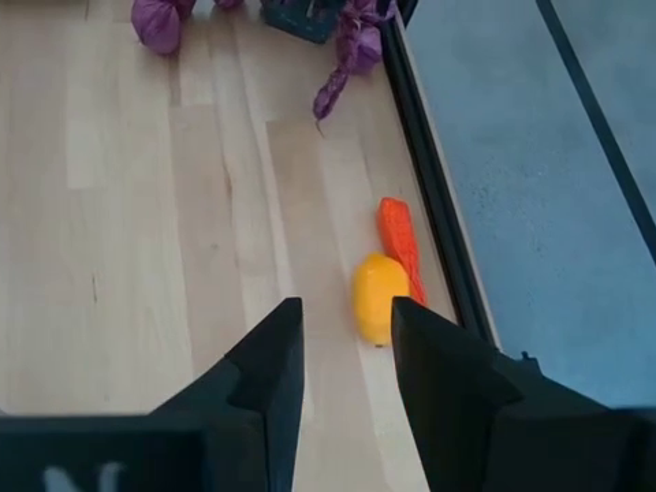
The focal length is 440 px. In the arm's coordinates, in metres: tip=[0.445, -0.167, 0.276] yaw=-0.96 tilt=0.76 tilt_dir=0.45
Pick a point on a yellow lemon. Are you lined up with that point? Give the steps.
Yellow lemon: pixel (381, 282)
Spot straight below the gripper: (268, 393)
Offset right in the picture ≈ 0.089 m
Offset up in the picture ≈ 0.088 m
Picture right, in the arm's axes = (cos(yaw), sin(yaw)) = (cos(-0.96), sin(-0.96)) = (0.574, -0.819)
Picture up, in the arm's axes = (-sin(yaw), cos(yaw)) = (0.819, 0.574)
Move = offset right × picture right + offset up × picture up = 0.089 × (0.574, -0.819) + 0.088 × (0.819, 0.574) = (0.123, -0.022) m
Target = tip + move = (0.445, -0.167) + (0.123, -0.022) = (0.568, -0.189) m
Length of the move = √(0.123² + (-0.022)²) = 0.125 m
Lined up (within 0.02 m)? 0.125 ≥ 0.02, so no
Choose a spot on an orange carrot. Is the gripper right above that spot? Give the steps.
Orange carrot: pixel (394, 216)
Spot straight below the gripper: (268, 393)
Offset right in the picture ≈ 0.107 m
Offset up in the picture ≈ 0.153 m
Picture right, in the arm's axes = (cos(yaw), sin(yaw)) = (cos(-0.96), sin(-0.96)) = (0.574, -0.819)
Picture up, in the arm's axes = (-sin(yaw), cos(yaw)) = (0.819, 0.574)
Move = offset right × picture right + offset up × picture up = 0.107 × (0.574, -0.819) + 0.153 × (0.819, 0.574) = (0.187, 0.000) m
Target = tip + move = (0.445, -0.167) + (0.187, 0.000) = (0.632, -0.167) m
Length of the move = √(0.187² + 0.000²) = 0.187 m
Lined up (within 0.02 m)? 0.187 ≥ 0.02, so no
